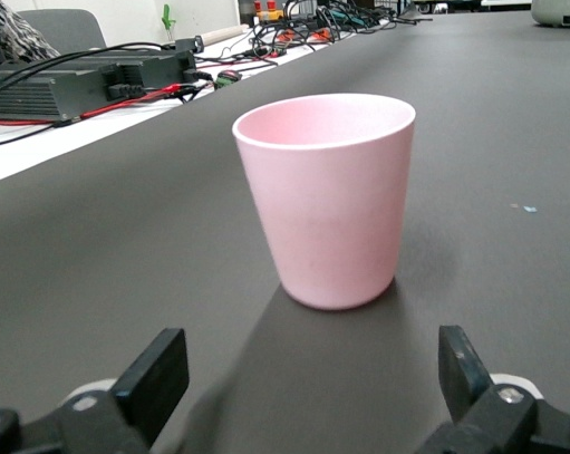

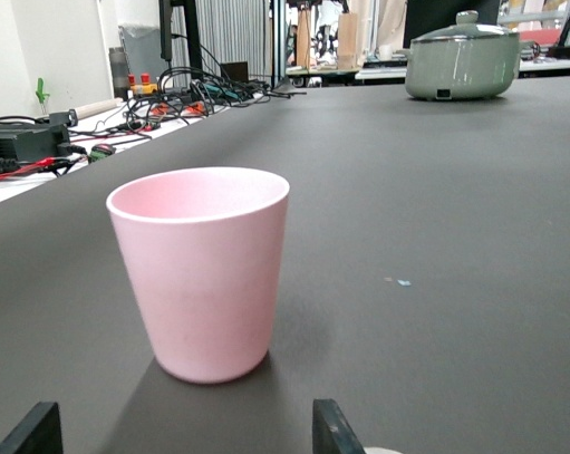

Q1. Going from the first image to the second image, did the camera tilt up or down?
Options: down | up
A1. up

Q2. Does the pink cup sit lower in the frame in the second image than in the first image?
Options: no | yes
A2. yes

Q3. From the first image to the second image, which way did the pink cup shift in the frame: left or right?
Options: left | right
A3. left

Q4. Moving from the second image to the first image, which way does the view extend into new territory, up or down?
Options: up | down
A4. down

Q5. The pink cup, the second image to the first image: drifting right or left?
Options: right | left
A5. right

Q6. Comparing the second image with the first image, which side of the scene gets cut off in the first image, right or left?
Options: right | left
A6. right

